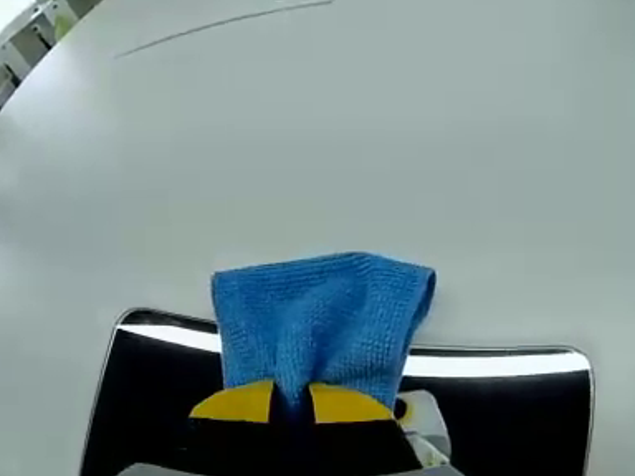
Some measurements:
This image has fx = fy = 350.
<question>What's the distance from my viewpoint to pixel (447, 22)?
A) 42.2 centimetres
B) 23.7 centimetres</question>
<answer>B)</answer>
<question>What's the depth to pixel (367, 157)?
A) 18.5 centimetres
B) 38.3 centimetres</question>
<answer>A)</answer>
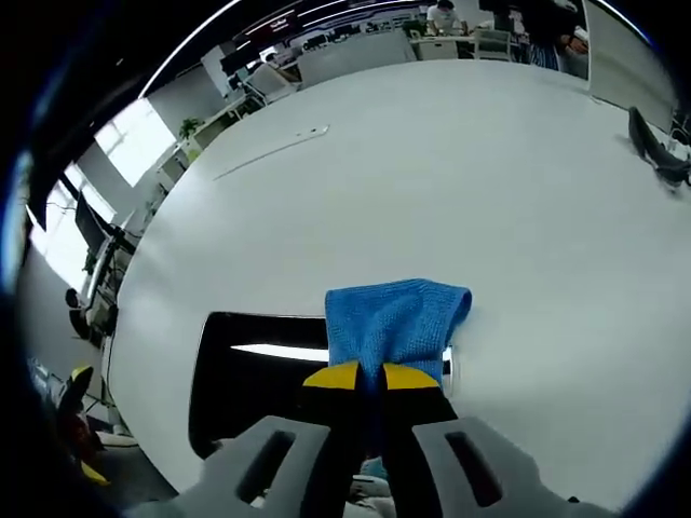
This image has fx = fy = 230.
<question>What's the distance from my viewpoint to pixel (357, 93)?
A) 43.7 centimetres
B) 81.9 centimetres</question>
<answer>A)</answer>
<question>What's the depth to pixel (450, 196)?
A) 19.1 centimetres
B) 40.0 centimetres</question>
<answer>A)</answer>
